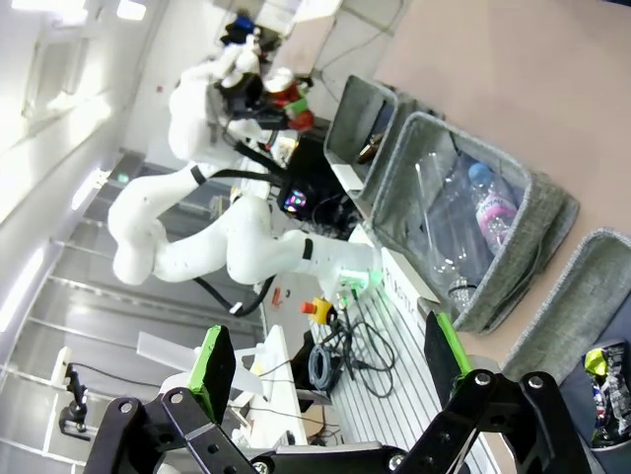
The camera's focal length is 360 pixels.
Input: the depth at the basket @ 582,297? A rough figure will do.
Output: 277 millimetres.
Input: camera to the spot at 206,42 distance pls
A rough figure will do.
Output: 4316 millimetres.
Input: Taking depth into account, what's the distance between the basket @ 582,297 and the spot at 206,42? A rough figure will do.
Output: 5292 millimetres.
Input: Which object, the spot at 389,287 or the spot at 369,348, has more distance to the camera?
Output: The spot at 369,348.
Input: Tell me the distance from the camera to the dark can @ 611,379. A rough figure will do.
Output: 238 millimetres.
